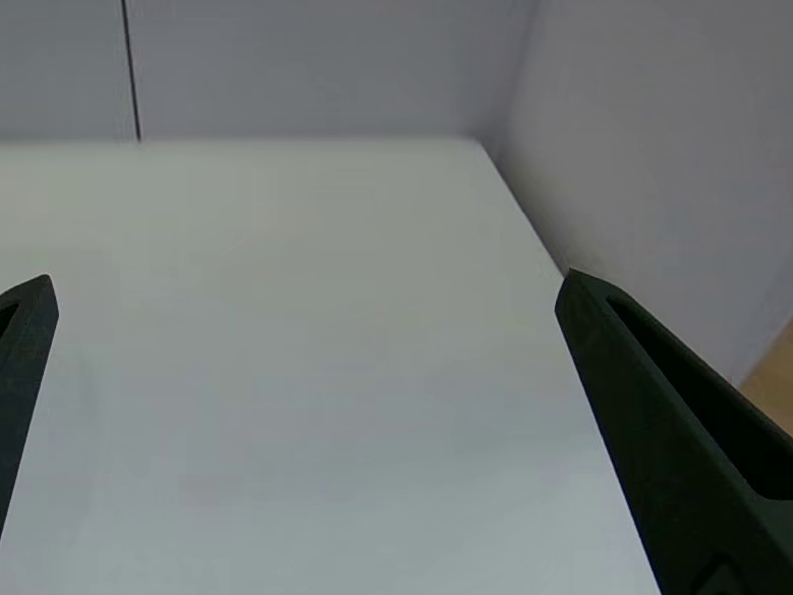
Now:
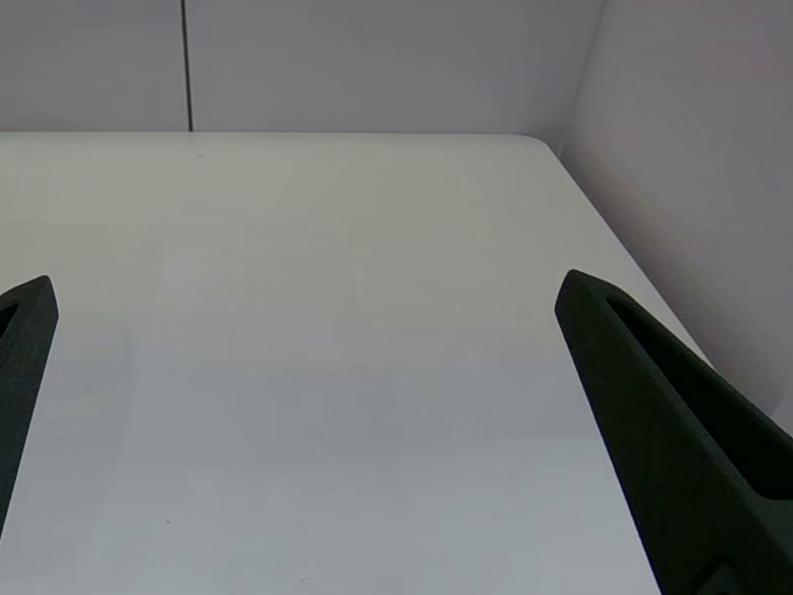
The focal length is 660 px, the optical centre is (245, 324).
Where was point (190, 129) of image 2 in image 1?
[138, 139]
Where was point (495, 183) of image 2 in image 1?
[432, 191]
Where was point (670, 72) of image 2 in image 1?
[589, 91]
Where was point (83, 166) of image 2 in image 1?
[34, 183]
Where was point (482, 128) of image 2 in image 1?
[420, 130]
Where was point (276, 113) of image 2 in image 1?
[222, 120]
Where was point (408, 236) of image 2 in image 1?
[350, 253]
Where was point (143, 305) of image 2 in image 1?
[100, 337]
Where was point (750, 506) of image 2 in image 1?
on the gripper
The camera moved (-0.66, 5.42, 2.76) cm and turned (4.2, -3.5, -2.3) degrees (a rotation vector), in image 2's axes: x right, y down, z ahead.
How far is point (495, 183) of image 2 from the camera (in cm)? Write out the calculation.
In image 1: (432, 191)
Lens distortion: small
Without the rotation = (432, 191) rotated by (-4.2, 3.5, 2.3) degrees = (478, 247)
Shift in y = 247 - 183 = 64 px
Pixels from centre = 247 - 324 = -77 px
Depth = (focal length × move down - pixels from centre × move ahead) / shift = (660 × 5.42 - (-77) × 2.76) / 64 = (3577.2 - (-212.52)) / 64 = 3789.72 / 64 = 59.2 cm
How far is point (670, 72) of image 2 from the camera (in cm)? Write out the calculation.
In image 1: (589, 91)
Lens distortion: small
Without the rotation = (589, 91) rotated by (-4.2, 3.5, 2.3) degrees = (642, 152)
Shift in y = 152 - 72 = 80 px
Pixels from centre = 152 - 324 = -172 px
Depth = (focal length × move down - pixels from centre × move ahead) / shift = (660 × 5.42 - (-172) × 2.76) / 80 = (3577.2 - (-474.72)) / 80 = 4051.92 / 80 = 50.6 cm
